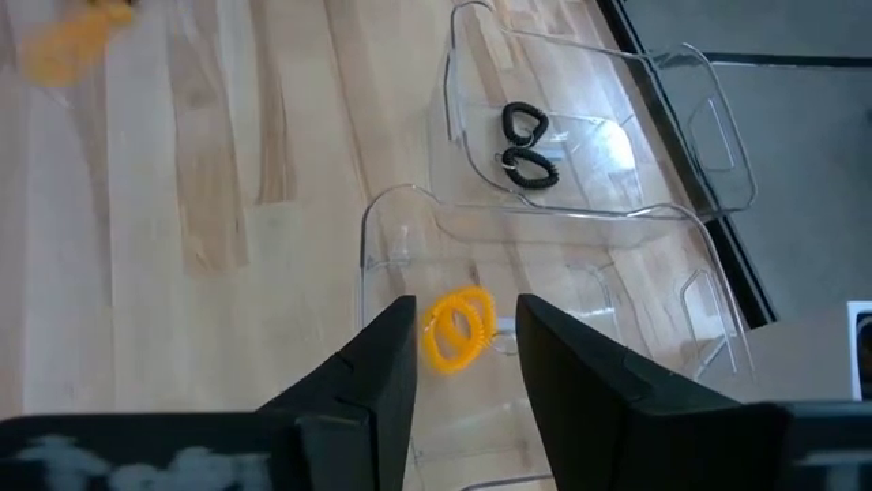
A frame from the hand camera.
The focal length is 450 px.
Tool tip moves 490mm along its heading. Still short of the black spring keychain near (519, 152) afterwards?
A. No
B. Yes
A

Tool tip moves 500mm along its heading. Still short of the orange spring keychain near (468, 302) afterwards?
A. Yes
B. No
B

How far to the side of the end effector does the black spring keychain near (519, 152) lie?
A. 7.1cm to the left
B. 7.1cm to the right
B

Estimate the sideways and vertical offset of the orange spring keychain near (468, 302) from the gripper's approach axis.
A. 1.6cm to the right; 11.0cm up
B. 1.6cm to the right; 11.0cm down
B

